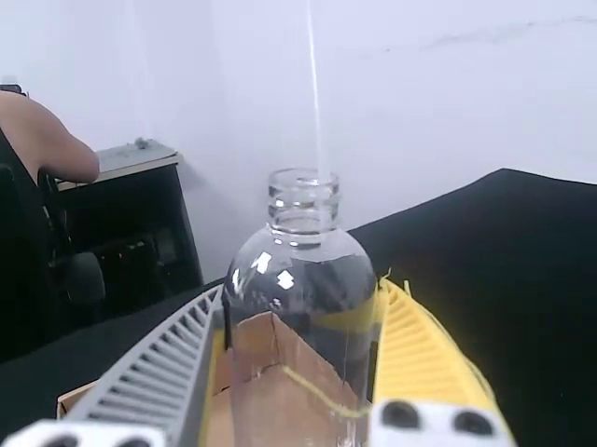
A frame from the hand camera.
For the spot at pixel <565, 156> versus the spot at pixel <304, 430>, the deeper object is the spot at pixel <565, 156>.
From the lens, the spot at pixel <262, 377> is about 4 in away.
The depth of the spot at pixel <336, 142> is 42 in.
